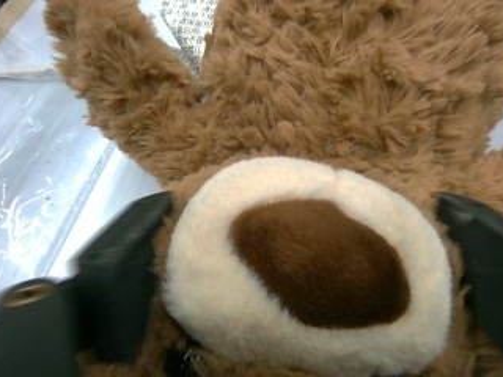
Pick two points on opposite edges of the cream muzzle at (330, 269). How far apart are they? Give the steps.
Actual size ≈ 5.9 cm
Endpoints: (170, 244), (450, 288)
Size in pixels = √((450 − 170)² + (288 − 244)²) = 283 px
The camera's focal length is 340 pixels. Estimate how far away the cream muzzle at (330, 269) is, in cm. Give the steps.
Depth = focal length × actual size / size in pixels = 340 × 5.9 / 283 = 7.1 cm
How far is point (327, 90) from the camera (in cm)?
11.8
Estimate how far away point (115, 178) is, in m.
0.229
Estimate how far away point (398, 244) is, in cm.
7.1
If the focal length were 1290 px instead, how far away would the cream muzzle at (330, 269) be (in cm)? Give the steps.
Depth = focal length × actual size / size in pixels = 1290 × 5.9 / 283 = 26.9 cm
